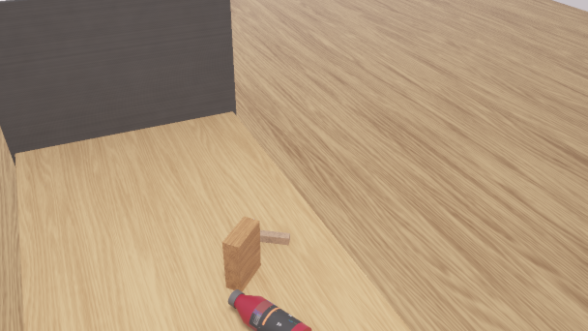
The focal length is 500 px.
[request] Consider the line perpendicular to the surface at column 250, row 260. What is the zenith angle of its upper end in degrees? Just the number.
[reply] 90
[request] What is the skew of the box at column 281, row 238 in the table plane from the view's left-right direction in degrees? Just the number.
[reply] 8
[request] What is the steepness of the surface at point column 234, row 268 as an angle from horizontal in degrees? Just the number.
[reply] 90
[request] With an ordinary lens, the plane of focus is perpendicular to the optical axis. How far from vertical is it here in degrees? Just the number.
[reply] 32
